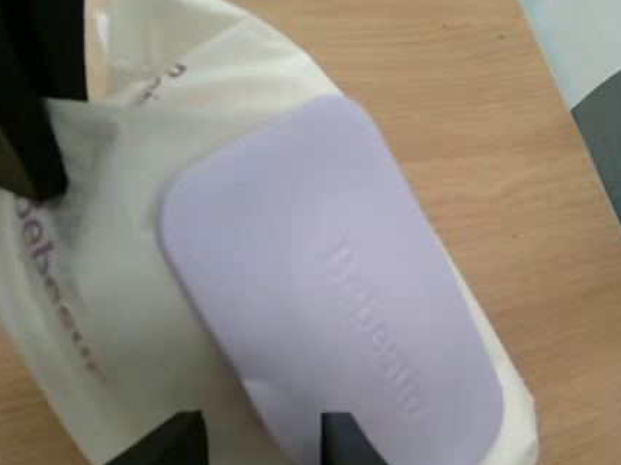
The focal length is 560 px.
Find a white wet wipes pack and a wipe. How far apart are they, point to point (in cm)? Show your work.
White wet wipes pack: at (112, 281), depth ≈ 11.5 cm
Wipe: at (70, 273), depth ≈ 11.8 cm
Difference across the image ≈ 1.0 cm
Depth difference = 11.8 − 11.5 = 0.3 cm
Distance = √(difference across the image² + depth difference²) = √(1.0² + 0.3²) = 1.0 cm
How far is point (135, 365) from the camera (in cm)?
12.1
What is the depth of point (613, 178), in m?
0.34
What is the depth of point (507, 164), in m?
0.31
